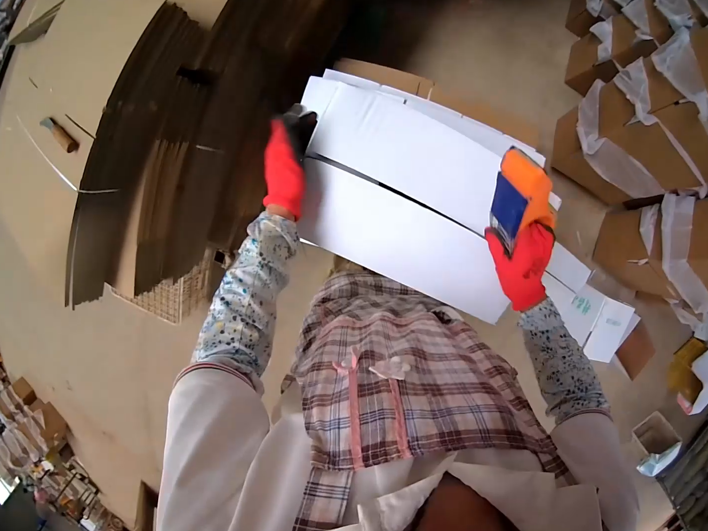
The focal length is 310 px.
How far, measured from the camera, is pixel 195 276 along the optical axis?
1.239m

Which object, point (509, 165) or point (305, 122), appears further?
point (305, 122)

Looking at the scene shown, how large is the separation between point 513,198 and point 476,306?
202 millimetres

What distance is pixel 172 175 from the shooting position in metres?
0.605

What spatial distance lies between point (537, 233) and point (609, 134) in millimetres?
821

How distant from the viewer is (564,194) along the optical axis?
1.202m

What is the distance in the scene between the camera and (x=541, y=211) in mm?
336

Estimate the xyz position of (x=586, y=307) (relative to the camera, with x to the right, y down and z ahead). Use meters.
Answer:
(1.006, 0.179, 1.049)

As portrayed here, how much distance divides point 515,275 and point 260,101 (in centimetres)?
84.2

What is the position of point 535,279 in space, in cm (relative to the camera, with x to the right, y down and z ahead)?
(26.0, 1.8, 38.7)

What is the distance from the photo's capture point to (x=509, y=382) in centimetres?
30.7

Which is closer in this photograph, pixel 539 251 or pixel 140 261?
pixel 539 251

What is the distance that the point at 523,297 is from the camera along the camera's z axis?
40.0cm

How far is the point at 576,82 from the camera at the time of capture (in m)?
0.916

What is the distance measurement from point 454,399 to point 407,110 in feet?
1.276

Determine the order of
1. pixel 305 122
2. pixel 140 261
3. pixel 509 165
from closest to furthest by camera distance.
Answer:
pixel 509 165 < pixel 305 122 < pixel 140 261

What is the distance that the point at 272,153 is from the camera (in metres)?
0.381

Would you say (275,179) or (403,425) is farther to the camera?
(275,179)

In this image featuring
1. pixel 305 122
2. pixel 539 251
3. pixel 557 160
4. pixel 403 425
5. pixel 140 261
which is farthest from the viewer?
pixel 557 160

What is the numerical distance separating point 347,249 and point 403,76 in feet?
2.106

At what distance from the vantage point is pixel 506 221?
36.1 cm

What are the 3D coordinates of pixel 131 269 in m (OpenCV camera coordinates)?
(-0.514, 0.004, 0.574)

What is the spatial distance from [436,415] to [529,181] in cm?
26.7
